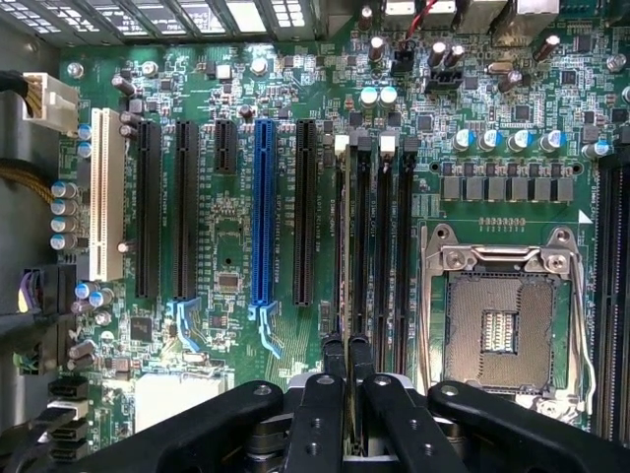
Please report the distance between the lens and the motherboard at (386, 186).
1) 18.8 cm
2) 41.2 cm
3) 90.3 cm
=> 1
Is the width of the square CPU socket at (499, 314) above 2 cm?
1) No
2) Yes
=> 2
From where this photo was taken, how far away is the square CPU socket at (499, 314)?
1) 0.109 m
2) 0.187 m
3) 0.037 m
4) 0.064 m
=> 2
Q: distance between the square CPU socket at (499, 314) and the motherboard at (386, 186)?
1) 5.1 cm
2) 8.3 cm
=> 2
